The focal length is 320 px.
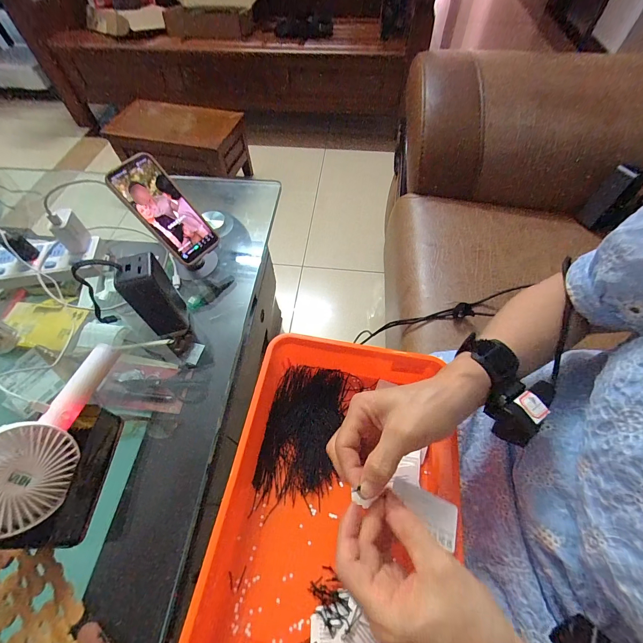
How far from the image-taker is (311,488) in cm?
34.7

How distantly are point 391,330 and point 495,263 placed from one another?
0.898 ft

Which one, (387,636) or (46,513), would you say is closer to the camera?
(387,636)

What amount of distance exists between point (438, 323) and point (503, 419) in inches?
13.09

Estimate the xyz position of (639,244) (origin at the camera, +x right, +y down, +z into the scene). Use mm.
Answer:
(241, -59, 240)

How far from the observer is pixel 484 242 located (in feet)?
2.291

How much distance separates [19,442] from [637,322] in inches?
22.89

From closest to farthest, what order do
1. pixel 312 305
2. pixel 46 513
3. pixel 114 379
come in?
pixel 46 513 → pixel 114 379 → pixel 312 305

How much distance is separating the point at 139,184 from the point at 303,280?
864 mm

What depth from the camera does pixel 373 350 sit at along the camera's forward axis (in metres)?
0.364

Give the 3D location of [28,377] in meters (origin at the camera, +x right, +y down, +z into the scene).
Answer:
(-0.533, 0.102, 0.576)

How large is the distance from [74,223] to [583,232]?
1085mm

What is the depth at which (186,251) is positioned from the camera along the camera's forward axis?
20.50 inches

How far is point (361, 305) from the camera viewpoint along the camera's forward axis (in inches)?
56.91

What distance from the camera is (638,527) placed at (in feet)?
0.679

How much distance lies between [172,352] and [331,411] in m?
0.433

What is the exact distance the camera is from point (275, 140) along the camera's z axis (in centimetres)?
180.6

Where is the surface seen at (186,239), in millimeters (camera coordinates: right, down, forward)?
(-221, -134, 520)

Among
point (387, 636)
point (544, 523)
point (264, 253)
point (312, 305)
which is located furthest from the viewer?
point (312, 305)

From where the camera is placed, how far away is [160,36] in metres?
2.037

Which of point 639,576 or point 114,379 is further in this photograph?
point 114,379

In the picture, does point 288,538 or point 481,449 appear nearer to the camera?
point 288,538

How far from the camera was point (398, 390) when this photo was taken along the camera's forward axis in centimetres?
27.4
